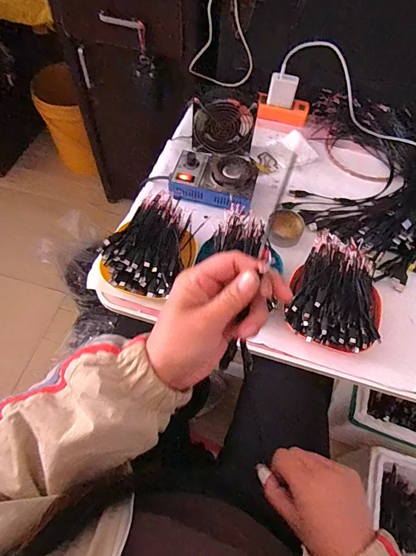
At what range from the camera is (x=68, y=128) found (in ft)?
4.287

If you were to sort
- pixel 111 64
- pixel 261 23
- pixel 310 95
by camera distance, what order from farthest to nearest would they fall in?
pixel 111 64 > pixel 310 95 > pixel 261 23

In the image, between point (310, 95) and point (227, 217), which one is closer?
point (227, 217)

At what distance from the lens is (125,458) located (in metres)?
0.295

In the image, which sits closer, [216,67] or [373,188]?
[373,188]

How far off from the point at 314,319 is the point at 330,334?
0.029 meters

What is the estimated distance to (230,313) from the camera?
0.280 m

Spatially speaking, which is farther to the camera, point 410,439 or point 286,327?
point 410,439

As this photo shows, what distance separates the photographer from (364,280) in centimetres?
52.8

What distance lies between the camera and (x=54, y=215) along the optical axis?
145.6cm

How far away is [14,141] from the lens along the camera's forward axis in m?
1.327

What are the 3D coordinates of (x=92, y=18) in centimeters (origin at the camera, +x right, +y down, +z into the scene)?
(-25.7, -57.8, 79.6)

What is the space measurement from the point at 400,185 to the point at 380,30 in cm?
30.0

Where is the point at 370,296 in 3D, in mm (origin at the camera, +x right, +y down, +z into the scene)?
(237, 27, 520)

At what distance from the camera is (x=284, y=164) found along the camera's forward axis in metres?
0.719

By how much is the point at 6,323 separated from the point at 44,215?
0.463m

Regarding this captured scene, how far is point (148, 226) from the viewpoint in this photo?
54.8 cm

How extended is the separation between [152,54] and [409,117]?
0.575 m

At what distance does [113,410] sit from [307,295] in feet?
1.108

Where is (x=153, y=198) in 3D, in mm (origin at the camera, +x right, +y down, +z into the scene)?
(-91, -131, 592)

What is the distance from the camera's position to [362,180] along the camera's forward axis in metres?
0.709

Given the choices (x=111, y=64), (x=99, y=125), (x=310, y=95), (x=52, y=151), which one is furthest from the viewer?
(x=52, y=151)

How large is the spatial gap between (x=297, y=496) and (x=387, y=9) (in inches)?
32.17
